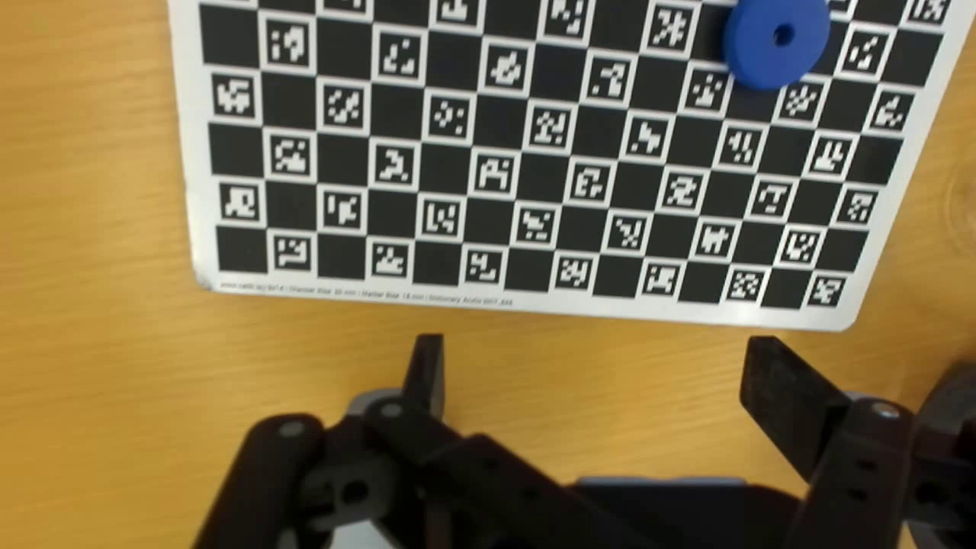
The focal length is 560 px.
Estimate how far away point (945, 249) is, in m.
0.266
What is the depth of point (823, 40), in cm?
20.6
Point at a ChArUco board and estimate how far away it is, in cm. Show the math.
Location: (549, 153)
Edges: (183, 165), (914, 165)
Size in pixels = 914 - 183 = 731 px
Actual size ~ 30.0 cm
Depth = focal length * actual size / size in pixels = 560 * 30.0 / 731 = 23.0 cm
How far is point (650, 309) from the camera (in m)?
0.256
